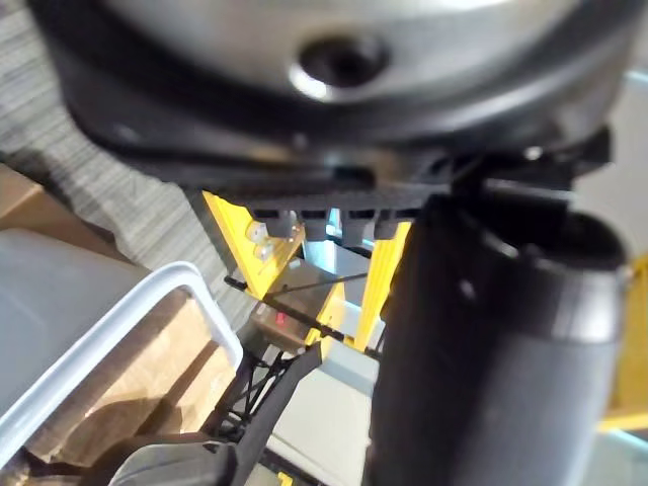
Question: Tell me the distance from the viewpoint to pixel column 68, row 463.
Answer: I'd say 342 millimeters.

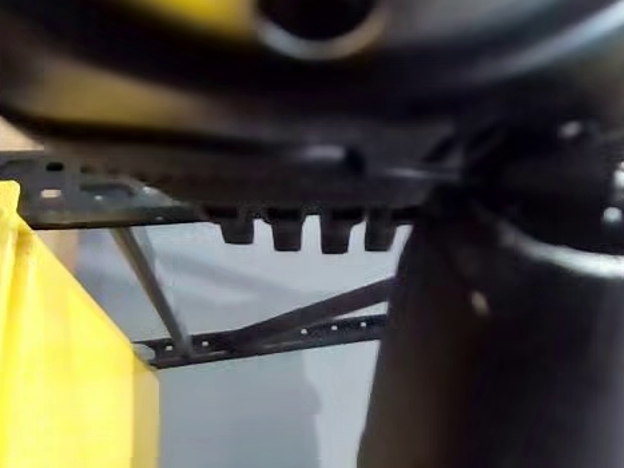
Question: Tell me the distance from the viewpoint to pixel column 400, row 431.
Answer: I'd say 57 millimeters.

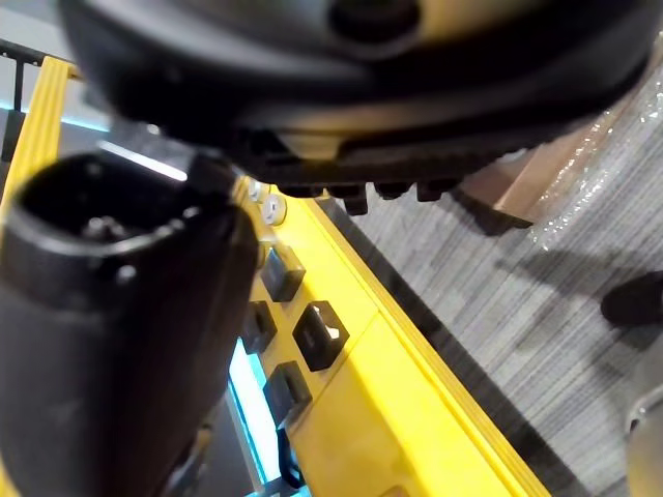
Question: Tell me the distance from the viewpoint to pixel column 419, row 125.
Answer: I'd say 55 millimeters.

